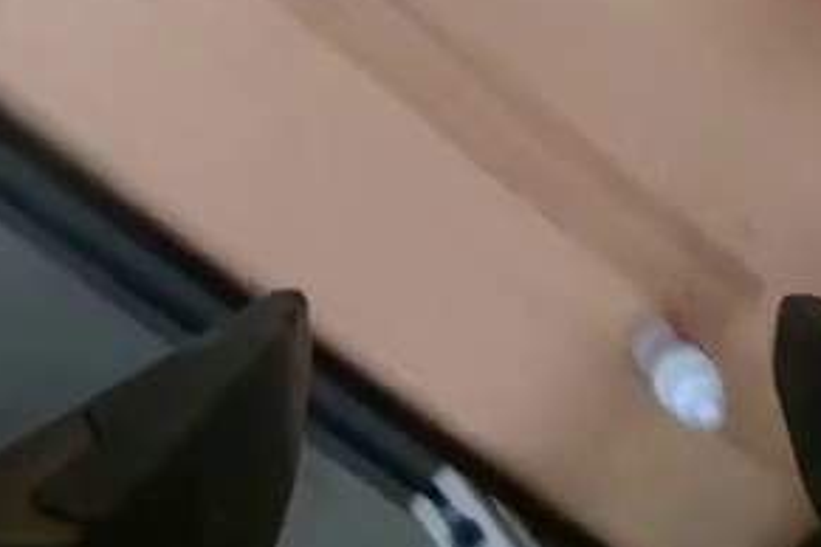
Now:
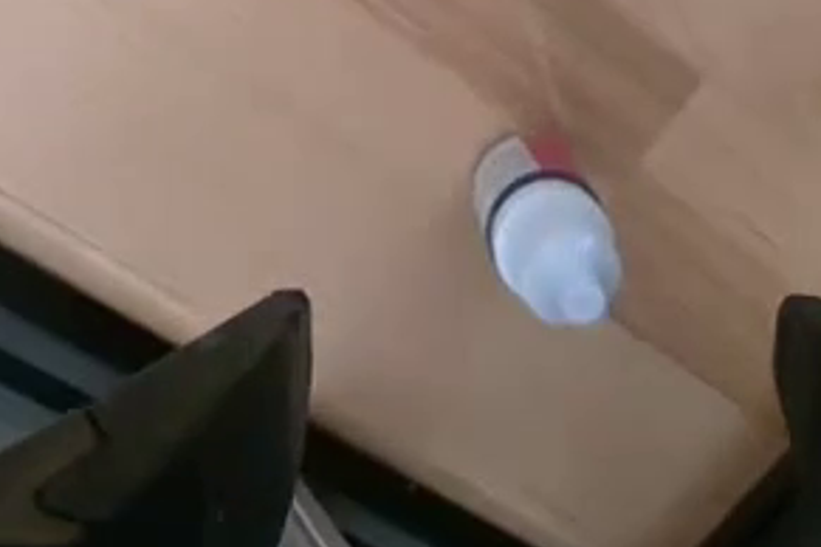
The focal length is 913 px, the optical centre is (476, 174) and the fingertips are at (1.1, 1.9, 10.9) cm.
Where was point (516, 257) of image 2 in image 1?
[668, 390]
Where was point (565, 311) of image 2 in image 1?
[702, 424]
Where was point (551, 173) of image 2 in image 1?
[683, 339]
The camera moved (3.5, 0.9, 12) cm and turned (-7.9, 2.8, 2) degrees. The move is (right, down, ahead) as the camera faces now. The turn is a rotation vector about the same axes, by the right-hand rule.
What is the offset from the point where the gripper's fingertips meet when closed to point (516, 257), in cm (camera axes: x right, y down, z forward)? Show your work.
Match in image 1: (668, 390)
Lens distortion: small
With the camera's turn undone = (668, 390) rotated by (7.9, -2.8, -2) degrees = (623, 253)
Parallax in x = 623 - 516 = 107 px
Pixels from centre = 623 - 476 = 147 px
Depth = (focal length × move right - pixels from centre × move ahead) / parallax = (913 × 3.5 - 147 × 12) / 107 = (3195.5 - 1764) / 107 = 1431.5 / 107 = 13.4 cm
Right of the camera = (x - centre x) × depth / focal length = (516 - 476) × 13.4 / 913 = 0.6 cm
Down from the camera = (y - centre y) × depth / focal length = (257 - 174) × 13.4 / 913 = 1.2 cm
Offset = (right, down, depth) - fingertips = (0.6, 1.2, 13.4) - (1.1, 1.9, 10.9) = (-0.5, -0.7, 2.5) cm
Between the fingers? no
